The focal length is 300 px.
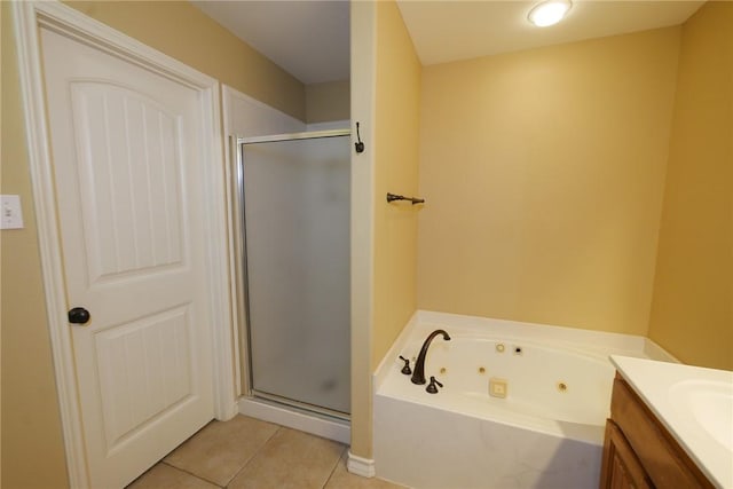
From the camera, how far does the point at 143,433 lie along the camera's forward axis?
4.85ft

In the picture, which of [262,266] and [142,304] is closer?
[142,304]

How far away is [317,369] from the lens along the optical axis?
6.29 feet

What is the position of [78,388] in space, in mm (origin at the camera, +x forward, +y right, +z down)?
(1212, -1155, 579)

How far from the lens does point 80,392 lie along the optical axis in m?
1.22

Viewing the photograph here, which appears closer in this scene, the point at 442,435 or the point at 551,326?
the point at 442,435

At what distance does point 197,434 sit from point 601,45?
326cm

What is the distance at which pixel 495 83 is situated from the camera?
1980 millimetres

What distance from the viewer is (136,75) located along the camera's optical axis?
135 centimetres

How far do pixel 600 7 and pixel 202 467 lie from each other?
3.06 metres

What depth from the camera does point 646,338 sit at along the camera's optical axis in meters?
1.83

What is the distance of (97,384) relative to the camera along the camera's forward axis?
50.7 inches

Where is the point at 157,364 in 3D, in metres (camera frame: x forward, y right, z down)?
(1.53, -1.06, 0.61)

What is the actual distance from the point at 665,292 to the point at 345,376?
1874mm

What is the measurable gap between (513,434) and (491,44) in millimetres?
2110

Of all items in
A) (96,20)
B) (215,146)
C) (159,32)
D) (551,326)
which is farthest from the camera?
(551,326)

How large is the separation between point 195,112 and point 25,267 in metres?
1.01

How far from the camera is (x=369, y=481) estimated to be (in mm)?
1468

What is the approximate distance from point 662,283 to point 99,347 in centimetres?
286

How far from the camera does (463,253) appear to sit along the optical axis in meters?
2.18

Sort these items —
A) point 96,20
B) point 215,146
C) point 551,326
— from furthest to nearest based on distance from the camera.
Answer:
point 551,326 > point 215,146 > point 96,20

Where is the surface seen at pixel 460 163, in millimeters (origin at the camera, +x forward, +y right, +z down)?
(2107, 659, -567)

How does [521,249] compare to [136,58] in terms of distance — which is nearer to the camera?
[136,58]
